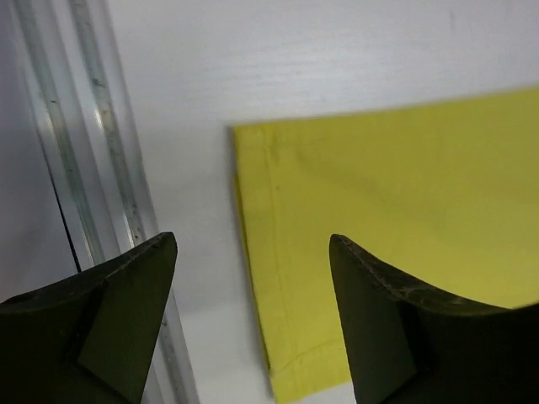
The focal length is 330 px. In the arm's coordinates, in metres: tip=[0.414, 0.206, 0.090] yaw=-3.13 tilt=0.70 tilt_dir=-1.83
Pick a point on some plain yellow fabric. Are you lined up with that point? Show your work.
Plain yellow fabric: pixel (431, 185)
Going straight down, the gripper lands at: (232, 208)
Error right in the picture ≈ 0.142 m
Error up in the picture ≈ 0.011 m
Picture right, in the arm's axes = (cos(yaw), sin(yaw)) = (cos(-3.13), sin(-3.13)) = (-1.000, -0.012)
Picture up, in the arm's axes = (-sin(yaw), cos(yaw)) = (0.012, -1.000)
Move = error right × picture right + error up × picture up = 0.142 × (-1.000, -0.012) + 0.011 × (0.012, -1.000) = (-0.142, -0.013) m
Target = tip + move = (0.414, 0.206) + (-0.142, -0.013) = (0.272, 0.193) m
Length of the move = √((-0.142)² + (-0.013)²) = 0.143 m
Lined up (within 0.02 m)? 0.143 ≥ 0.02, so no
